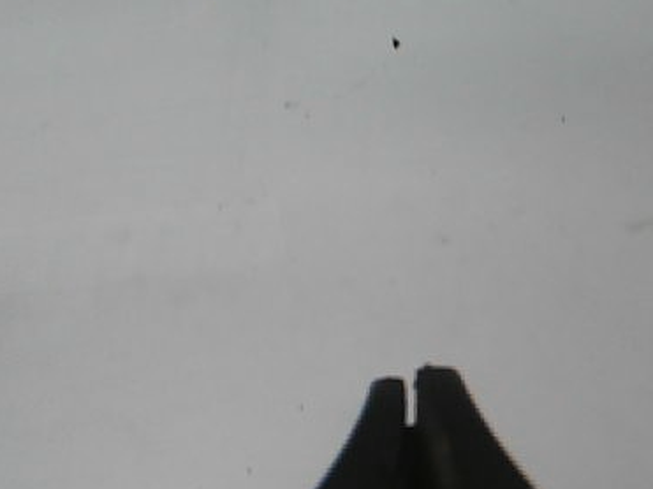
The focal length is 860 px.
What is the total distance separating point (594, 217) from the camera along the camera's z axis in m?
0.354

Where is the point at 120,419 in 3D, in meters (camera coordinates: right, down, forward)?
(-0.076, 0.065, 0.338)

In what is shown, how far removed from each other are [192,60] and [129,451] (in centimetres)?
17.7

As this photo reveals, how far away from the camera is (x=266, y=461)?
326mm

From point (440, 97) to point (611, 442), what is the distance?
165 millimetres

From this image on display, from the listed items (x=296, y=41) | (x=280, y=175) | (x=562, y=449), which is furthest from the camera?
(x=296, y=41)

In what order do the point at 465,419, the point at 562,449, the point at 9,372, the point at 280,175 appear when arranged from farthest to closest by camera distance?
1. the point at 280,175
2. the point at 9,372
3. the point at 562,449
4. the point at 465,419

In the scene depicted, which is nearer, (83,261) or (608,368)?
(608,368)

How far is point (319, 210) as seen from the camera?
368mm

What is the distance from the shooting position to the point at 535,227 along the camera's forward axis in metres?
0.355

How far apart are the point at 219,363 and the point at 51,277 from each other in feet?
0.262

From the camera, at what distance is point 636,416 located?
31.9 centimetres

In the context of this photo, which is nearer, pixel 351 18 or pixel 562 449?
pixel 562 449

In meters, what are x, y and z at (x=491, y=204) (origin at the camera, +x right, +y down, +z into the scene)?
(0.070, -0.017, 0.361)

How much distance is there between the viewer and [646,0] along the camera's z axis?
399 millimetres

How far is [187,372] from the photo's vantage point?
344 mm

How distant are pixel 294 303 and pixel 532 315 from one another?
0.095 meters

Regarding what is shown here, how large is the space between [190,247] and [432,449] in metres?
0.282

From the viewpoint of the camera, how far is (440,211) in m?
0.362

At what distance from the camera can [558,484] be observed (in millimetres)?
312

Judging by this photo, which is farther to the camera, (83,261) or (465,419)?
(83,261)

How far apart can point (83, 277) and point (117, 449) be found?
73 mm

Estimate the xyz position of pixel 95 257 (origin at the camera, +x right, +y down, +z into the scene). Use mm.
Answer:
(-94, 5, 368)
